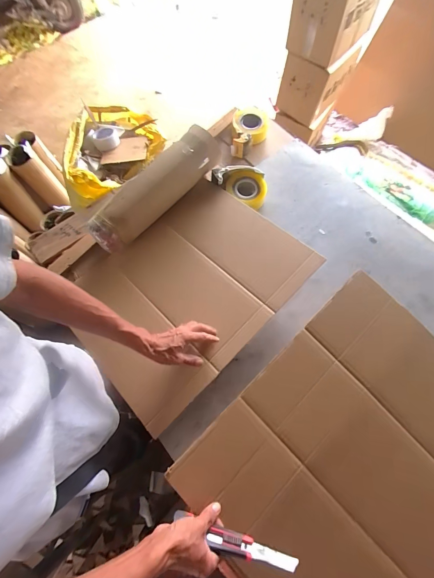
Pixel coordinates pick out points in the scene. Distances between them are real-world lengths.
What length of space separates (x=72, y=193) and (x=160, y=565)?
1063 millimetres

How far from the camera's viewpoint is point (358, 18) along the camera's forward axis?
3.661 ft

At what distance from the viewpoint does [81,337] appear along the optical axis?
0.71m

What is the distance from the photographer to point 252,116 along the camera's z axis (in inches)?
37.91

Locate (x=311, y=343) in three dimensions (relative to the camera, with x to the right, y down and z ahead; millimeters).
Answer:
(196, 113, 587)

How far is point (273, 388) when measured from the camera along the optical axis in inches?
22.42

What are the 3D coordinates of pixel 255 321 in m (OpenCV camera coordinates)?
(0.094, 0.079, 0.683)

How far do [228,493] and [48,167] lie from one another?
1.75 meters

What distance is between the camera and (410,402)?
1.837 feet

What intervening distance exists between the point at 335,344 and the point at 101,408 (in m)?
0.48

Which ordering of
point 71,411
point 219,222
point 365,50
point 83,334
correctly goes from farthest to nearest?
point 365,50 > point 219,222 > point 83,334 > point 71,411

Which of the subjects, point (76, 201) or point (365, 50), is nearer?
point (76, 201)

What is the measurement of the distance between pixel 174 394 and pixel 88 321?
0.878 ft

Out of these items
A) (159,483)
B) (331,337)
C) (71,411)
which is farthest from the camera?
(159,483)

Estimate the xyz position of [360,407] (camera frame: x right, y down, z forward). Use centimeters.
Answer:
(28.8, 23.7, 56.4)

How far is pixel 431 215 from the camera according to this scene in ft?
5.50

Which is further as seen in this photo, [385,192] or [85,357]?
[385,192]

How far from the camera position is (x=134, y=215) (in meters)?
0.78

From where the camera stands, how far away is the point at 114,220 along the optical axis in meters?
0.77

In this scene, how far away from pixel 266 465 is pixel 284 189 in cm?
78.3

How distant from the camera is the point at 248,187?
0.89 m

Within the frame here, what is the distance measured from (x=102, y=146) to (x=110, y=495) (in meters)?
1.40
